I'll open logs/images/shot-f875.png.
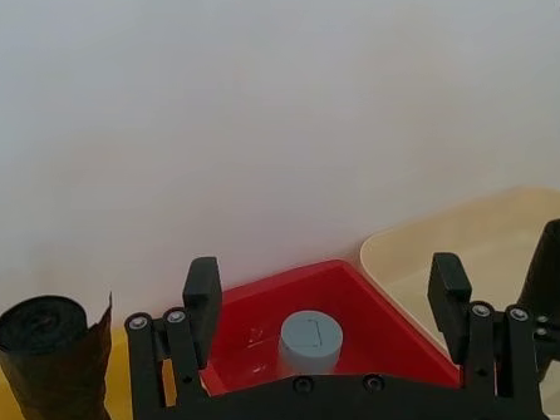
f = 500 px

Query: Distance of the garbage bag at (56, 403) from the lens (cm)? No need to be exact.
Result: 28 cm.
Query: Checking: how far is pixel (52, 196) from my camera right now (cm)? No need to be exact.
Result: 34 cm.
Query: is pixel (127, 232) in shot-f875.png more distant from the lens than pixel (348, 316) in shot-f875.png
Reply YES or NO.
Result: NO.
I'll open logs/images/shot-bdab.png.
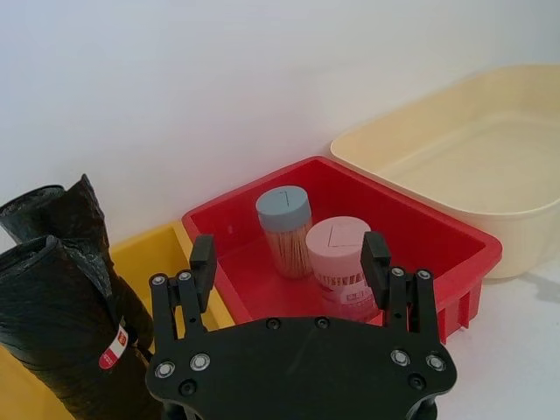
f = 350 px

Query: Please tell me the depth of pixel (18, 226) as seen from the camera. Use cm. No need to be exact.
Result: 23 cm.
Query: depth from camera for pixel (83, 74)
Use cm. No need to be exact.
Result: 31 cm.
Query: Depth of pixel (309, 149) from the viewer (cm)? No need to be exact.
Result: 46 cm.
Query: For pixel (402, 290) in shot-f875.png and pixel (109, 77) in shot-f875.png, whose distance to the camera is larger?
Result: Pixel (402, 290) in shot-f875.png.
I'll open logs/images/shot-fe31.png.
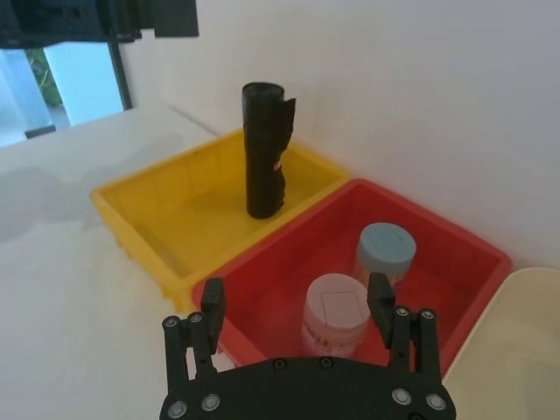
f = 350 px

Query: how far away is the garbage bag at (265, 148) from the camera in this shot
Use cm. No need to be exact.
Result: 38 cm.
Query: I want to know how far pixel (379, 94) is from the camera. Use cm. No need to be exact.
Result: 39 cm.
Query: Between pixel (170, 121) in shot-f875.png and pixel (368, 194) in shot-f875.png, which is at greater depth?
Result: Pixel (368, 194) in shot-f875.png.
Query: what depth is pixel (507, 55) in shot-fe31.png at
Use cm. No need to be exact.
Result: 29 cm.
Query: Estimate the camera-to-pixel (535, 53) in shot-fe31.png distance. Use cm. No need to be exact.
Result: 27 cm.
